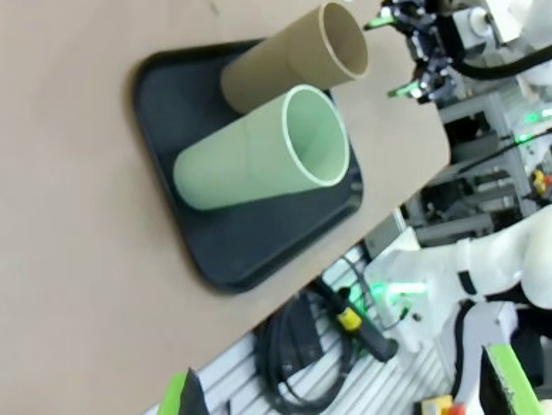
The true length of the cup seen at column 223, row 174, not its pixel size, is 0.17 m.
The cup seen at column 223, row 174 measures 0.07 m across.
The tray lies at roughly 0.55 m from the camera.
The 3D distance between the tray seen at column 239, row 245 and the cup seen at column 223, row 174 comes to 0.13 m.
